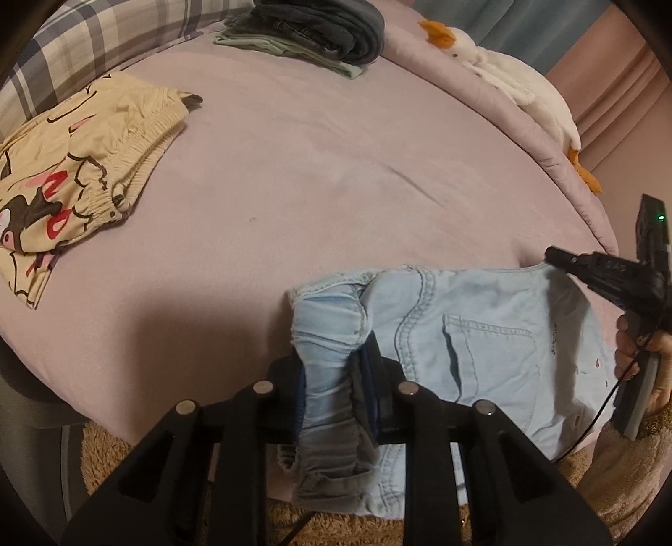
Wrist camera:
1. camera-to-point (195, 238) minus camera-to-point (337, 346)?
Approx. 1.1 in
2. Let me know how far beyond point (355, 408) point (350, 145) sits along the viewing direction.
Approx. 4.4 in
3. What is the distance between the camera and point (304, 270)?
Approx. 5.7 in
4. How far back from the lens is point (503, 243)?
Approx. 9.3 in
